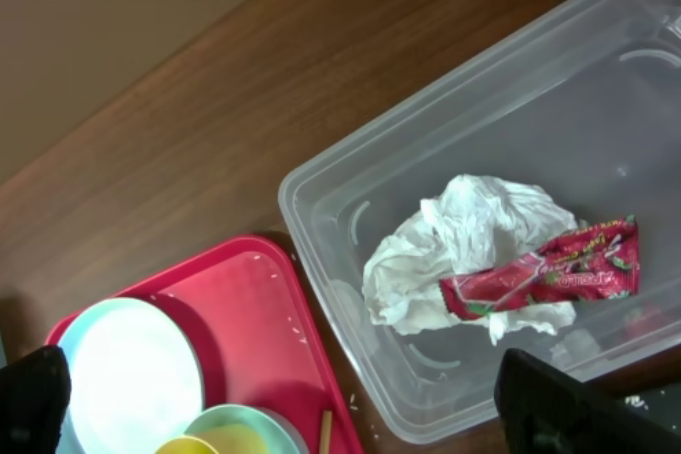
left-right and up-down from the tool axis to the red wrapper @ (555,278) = Right 17.9 cm / down 9.5 cm.
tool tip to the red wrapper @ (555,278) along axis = 17.6 cm.
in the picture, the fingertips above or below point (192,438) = Above.
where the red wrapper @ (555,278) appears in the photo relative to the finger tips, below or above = Above.
